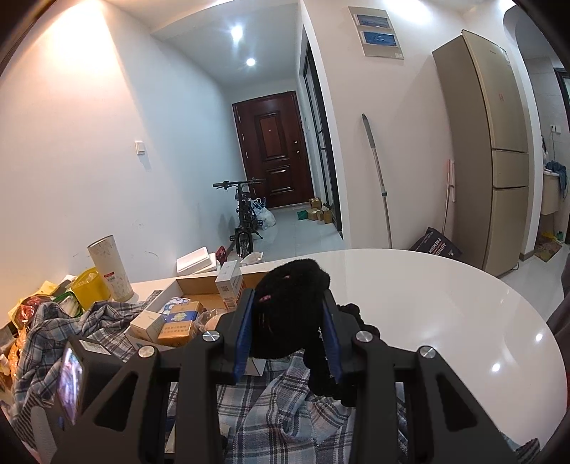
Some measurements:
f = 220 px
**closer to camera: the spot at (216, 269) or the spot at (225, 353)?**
spot at (225, 353)

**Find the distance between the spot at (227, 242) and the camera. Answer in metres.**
2.59

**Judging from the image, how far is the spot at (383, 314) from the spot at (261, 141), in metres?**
4.06

